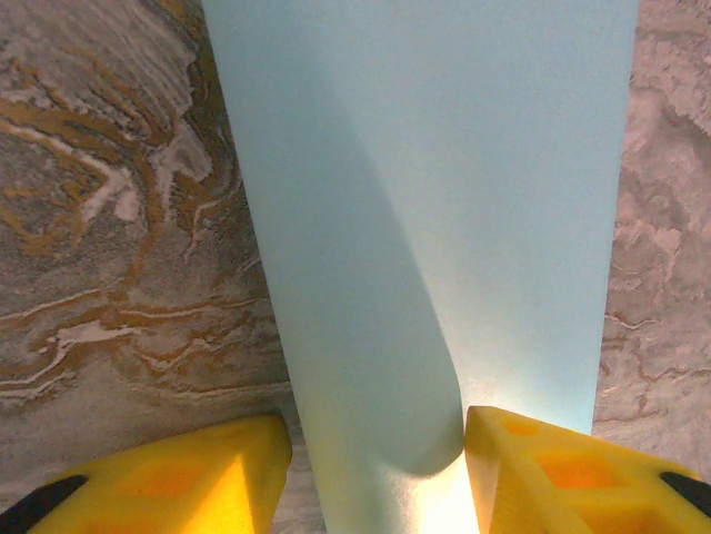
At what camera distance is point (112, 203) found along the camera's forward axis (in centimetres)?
6.6

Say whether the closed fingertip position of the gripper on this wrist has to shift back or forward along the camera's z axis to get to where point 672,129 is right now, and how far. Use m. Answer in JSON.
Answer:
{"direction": "forward", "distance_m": 0.018}

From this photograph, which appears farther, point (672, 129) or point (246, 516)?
point (672, 129)

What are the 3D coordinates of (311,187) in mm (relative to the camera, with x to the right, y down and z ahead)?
(-8, -14, 74)

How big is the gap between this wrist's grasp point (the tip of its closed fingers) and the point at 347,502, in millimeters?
18

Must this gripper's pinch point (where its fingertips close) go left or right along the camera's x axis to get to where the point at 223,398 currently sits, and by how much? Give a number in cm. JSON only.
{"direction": "left", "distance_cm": 2.8}

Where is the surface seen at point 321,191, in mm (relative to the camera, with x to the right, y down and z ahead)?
(-7, -13, 74)

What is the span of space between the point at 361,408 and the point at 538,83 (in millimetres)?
75

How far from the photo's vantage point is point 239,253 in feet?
0.25

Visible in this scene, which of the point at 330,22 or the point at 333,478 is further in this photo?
the point at 333,478

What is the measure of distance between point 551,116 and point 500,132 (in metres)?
0.01

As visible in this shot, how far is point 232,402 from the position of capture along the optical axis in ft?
0.28

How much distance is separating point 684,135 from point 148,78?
0.416 ft

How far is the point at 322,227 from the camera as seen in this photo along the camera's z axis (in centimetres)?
7.6

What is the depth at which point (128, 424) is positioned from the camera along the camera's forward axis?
0.08m

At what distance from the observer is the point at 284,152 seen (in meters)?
0.07

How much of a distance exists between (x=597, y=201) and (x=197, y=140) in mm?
91

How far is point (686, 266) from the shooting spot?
13.2 centimetres

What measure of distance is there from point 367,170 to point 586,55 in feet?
0.18

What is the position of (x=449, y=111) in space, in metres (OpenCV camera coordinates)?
(0.016, -0.029, 0.081)

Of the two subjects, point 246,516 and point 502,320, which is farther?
point 502,320

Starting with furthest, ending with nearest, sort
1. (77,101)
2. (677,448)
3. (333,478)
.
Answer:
(677,448), (333,478), (77,101)

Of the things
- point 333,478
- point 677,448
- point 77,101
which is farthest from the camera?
point 677,448

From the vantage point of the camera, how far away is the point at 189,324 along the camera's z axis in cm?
7.6

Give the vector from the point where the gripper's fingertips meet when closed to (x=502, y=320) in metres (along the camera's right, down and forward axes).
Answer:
(0.032, -0.023, 0.009)

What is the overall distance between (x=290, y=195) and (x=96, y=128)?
3.0 cm

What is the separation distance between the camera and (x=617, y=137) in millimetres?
101
